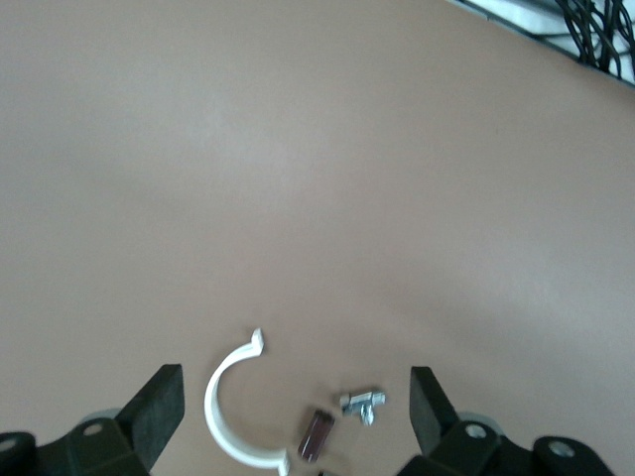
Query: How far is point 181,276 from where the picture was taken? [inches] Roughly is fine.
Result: Maybe 20 in.
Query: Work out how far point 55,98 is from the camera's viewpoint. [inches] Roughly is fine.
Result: 20 in, roughly.
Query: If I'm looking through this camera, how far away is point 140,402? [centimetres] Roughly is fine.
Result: Somewhere near 12 cm.
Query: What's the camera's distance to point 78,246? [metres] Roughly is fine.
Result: That's 0.53 m.
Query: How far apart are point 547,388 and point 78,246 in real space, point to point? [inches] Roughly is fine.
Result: I get 26 in.
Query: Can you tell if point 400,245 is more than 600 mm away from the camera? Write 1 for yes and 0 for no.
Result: 0
